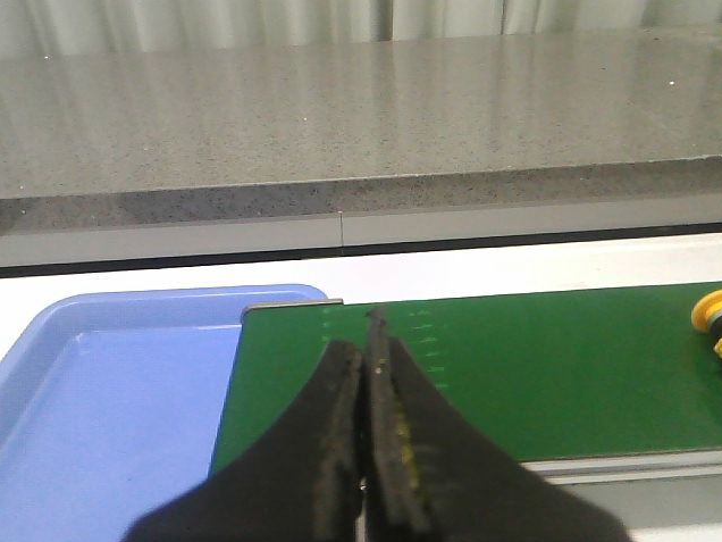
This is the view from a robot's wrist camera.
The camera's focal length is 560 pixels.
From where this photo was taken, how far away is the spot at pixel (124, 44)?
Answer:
Roughly 41.8 inches from the viewpoint.
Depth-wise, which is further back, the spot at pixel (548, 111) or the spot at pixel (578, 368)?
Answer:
Farther: the spot at pixel (548, 111)
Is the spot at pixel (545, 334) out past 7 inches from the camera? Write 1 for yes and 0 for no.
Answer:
1
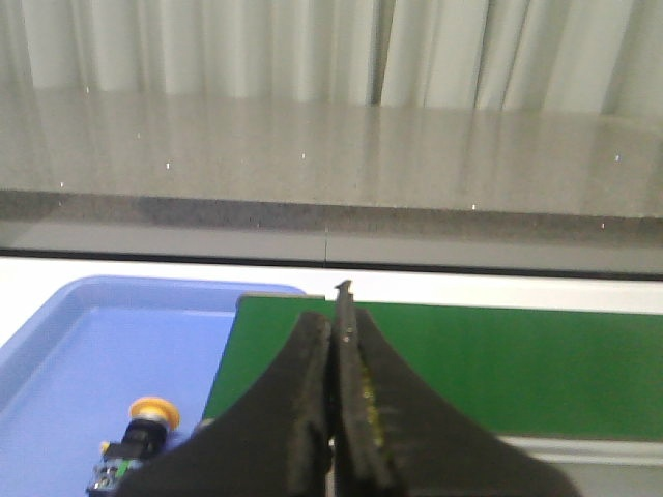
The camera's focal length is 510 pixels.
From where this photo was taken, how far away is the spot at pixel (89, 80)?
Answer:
Roughly 45.4 inches from the viewpoint.
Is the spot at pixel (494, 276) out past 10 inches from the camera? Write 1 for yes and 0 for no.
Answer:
1
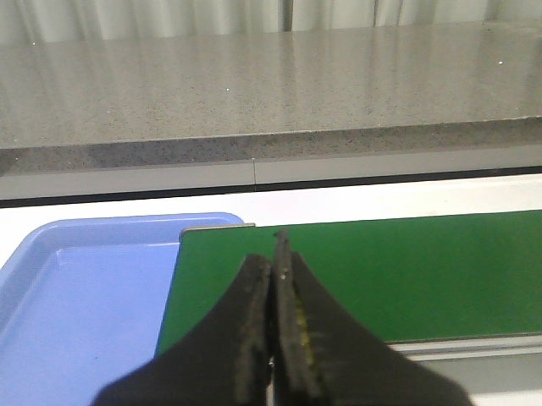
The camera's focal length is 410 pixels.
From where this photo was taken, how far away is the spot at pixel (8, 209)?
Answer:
Roughly 24.0 inches from the viewpoint.
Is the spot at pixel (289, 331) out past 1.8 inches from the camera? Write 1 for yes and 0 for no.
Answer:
1
